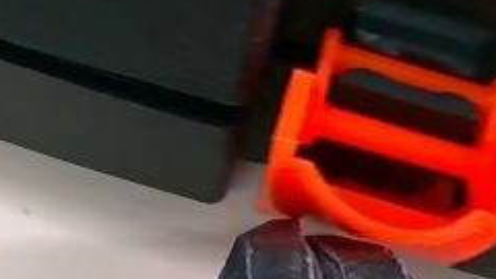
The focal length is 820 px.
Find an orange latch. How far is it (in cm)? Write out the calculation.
Position in the image: (401, 143)
Endpoints: (377, 243), (429, 69)
Span in pixels = sqrt((429 - 377)^2 + (243 - 69)^2) = 182 px
Physical span ≈ 2.0 cm
Depth = focal length * physical span / span in pixels = 820 * 2.0 / 182 = 9.0 cm
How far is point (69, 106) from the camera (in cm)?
10.8
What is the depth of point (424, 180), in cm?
9.1
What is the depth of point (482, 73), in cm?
8.8
